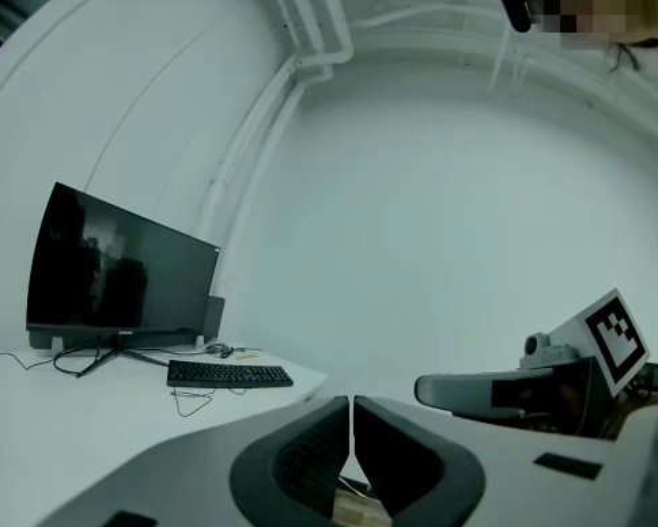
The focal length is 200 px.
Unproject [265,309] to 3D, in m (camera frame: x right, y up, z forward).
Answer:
(-0.384, -0.268, 1.199)

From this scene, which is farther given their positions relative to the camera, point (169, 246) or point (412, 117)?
point (412, 117)

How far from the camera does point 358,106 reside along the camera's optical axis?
141.5 cm

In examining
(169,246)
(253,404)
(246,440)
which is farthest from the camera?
(169,246)

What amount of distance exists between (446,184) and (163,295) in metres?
1.373

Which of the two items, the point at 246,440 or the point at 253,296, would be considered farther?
the point at 253,296

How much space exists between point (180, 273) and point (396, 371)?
997mm

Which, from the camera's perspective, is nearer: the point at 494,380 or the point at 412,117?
the point at 494,380

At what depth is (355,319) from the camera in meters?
0.979

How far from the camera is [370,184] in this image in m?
1.158

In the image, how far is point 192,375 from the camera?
535 mm

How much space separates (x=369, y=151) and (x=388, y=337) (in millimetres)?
1115

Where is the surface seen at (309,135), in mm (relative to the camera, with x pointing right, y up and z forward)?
(-162, 990, 1489)

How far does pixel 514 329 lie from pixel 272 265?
1344mm

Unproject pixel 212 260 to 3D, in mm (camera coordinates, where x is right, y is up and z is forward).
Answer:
(-481, 23, 807)

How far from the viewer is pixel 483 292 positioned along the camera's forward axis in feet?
2.586

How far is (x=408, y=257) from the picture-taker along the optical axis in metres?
0.966

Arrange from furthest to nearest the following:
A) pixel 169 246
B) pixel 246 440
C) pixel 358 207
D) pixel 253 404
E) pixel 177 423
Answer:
pixel 358 207
pixel 169 246
pixel 253 404
pixel 177 423
pixel 246 440

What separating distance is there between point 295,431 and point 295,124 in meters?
1.897

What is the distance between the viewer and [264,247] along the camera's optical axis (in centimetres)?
132.5

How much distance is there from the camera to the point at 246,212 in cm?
117.0

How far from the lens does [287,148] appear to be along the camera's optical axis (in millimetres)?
1502

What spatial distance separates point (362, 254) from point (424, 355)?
0.586 metres
